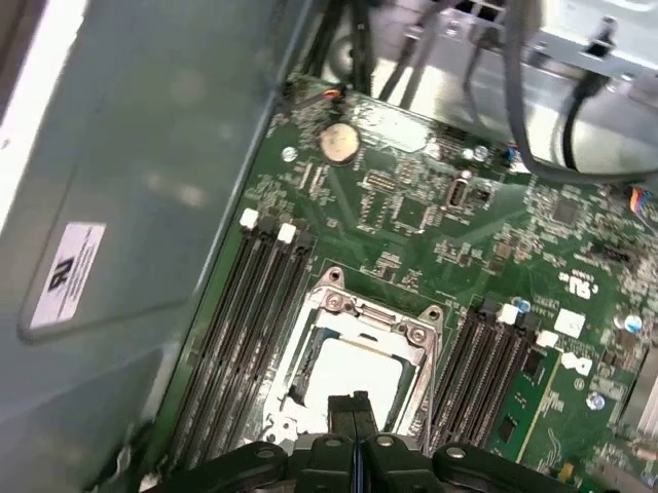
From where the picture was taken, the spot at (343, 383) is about 20.8 centimeters away.
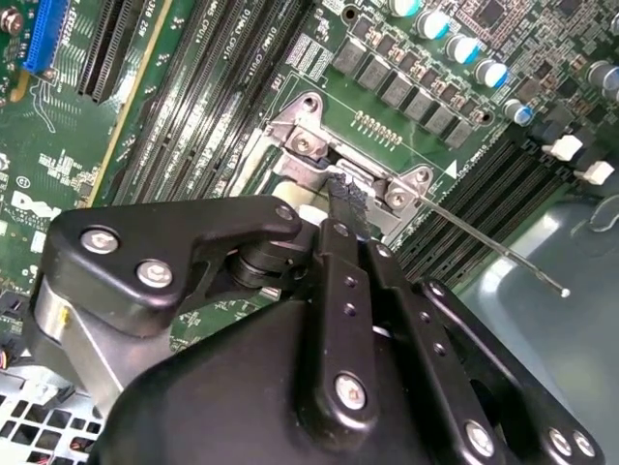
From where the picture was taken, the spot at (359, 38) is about 13.0 centimeters away.
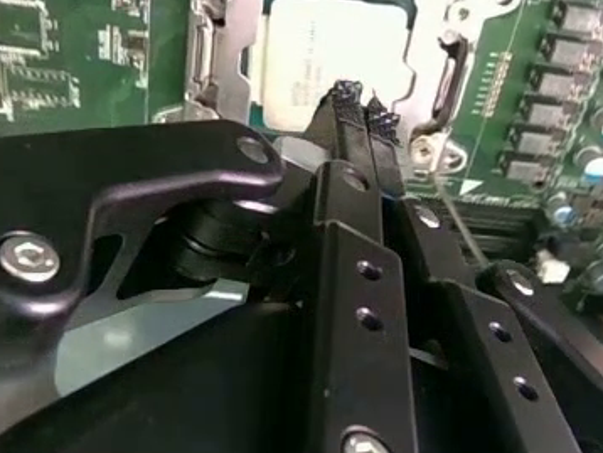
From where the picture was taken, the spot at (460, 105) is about 20.9 centimeters away.
